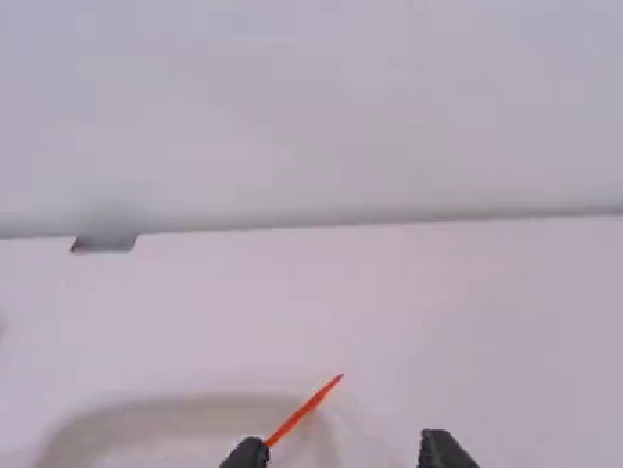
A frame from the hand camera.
* **the small grey bracket seen at <103, 242> distance from lens:** 595mm
* **depth at the white dish seen at <163, 458>:** 358mm
* **Euclidean the white dish seen at <163, 458>–the small grey bracket seen at <103, 242>:** 302mm
* **estimated 3D distance, the surface at <536, 14> to the surface at <282, 40>:** 228mm
* **camera range to the surface at <204, 290>:** 507mm
* **lens-to-surface at <31, 346> distance:** 459mm
* **the surface at <389, 303> distance from lens:** 477mm
* **d(the surface at <389, 303>, the surface at <31, 346>):** 304mm
